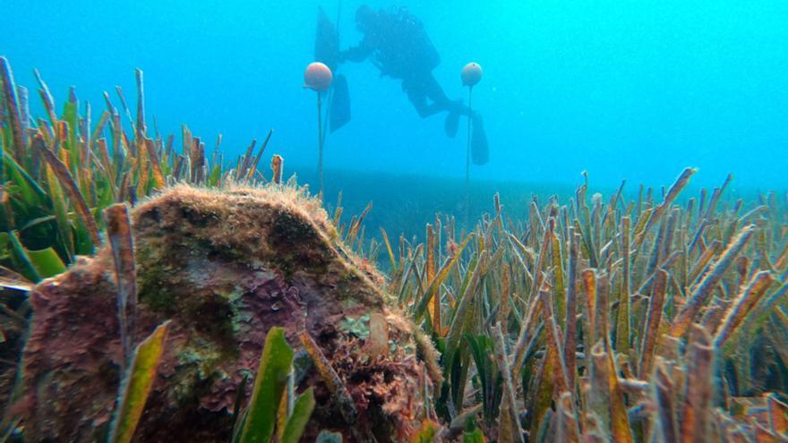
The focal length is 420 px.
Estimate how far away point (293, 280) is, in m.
0.67
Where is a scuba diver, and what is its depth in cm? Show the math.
Pixel: (404, 64)
Opposite edges: (323, 18), (488, 156)
Size in the image = √((488 − 323)² + (156 − 18)²) = 215 px
Physical size ≈ 185.0 cm
Depth = focal length × physical size ÷ size in the image = 420 × 185.0 ÷ 215 = 361.4 cm
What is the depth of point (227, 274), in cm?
65.8
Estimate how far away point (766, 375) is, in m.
0.73
